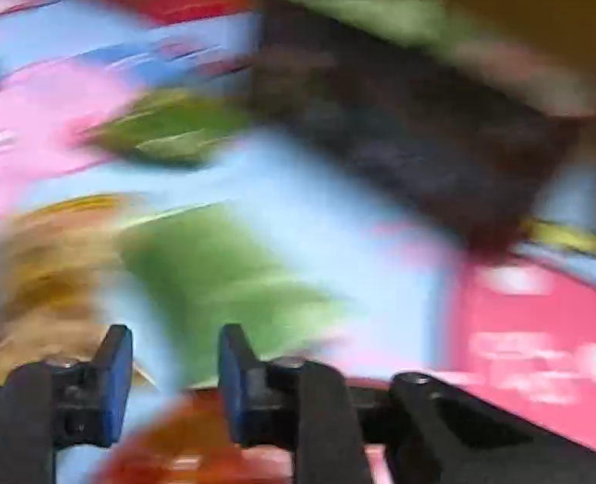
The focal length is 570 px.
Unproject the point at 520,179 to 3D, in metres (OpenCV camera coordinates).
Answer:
(0.102, -0.026, 0.244)

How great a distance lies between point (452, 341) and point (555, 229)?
0.137 m

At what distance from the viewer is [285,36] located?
0.296 metres

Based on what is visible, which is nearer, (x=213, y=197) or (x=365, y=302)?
(x=365, y=302)

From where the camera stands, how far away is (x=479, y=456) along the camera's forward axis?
7.0cm

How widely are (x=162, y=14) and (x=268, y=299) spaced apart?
0.331m

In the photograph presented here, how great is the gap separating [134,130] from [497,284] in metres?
0.193

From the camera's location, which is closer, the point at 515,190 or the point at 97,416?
the point at 97,416

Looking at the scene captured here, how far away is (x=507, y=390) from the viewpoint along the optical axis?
0.208 metres

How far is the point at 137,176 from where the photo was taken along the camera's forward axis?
0.264 meters

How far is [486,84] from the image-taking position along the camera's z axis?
0.783 ft

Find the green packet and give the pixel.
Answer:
(225, 271)

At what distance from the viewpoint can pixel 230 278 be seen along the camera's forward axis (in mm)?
191

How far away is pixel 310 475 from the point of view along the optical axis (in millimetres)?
65

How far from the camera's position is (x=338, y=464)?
0.221 feet

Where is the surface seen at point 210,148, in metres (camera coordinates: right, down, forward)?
(-0.044, -0.047, 0.282)

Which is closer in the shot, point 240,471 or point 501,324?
point 240,471

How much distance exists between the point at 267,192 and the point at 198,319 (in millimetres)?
108
